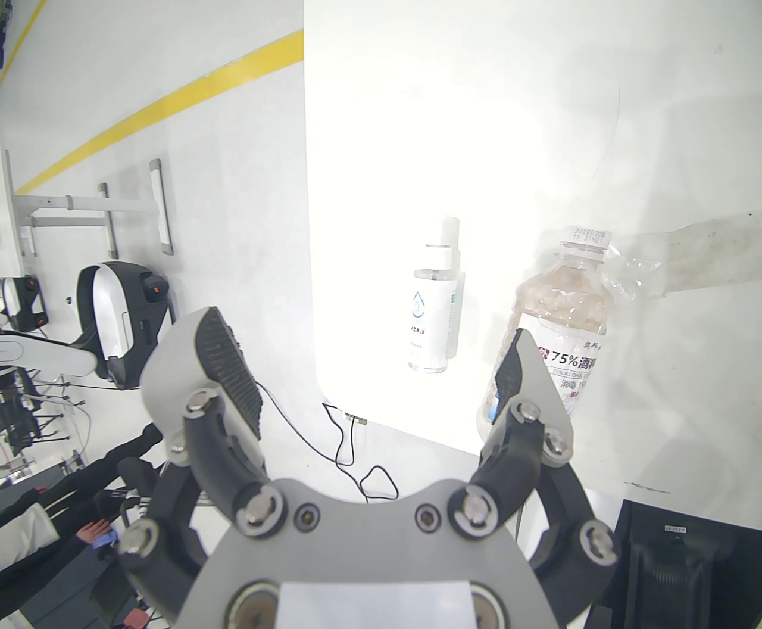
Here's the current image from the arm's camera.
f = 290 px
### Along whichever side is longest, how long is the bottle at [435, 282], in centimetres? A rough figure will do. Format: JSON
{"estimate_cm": 14}

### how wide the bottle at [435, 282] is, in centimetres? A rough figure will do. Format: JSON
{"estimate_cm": 4}

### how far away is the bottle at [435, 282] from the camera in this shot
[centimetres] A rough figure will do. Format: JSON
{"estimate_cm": 25}

